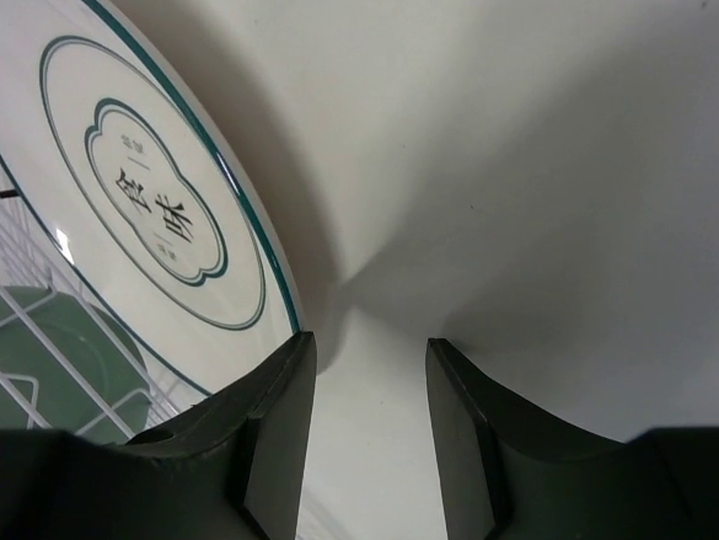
the surface at column 94, row 268 / the surface at column 709, row 39 distance (millimeters) = 298
the surface at column 289, row 181 → the surface at column 594, row 207 length (millimeters) = 89
the surface at column 232, row 142 vs the surface at column 594, row 207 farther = surface at column 232, row 142
camera range to the surface at column 94, row 268 (millimeters) = 283
the surface at column 289, row 181 depth (from camera) (millimeters) = 150
the surface at column 709, row 39 depth estimate (millimeters) = 70
distance camera to the surface at column 229, row 71 (millimeters) = 140
estimated 3D distance, the surface at column 229, row 71 to the surface at column 232, row 142 (millimeters) = 23
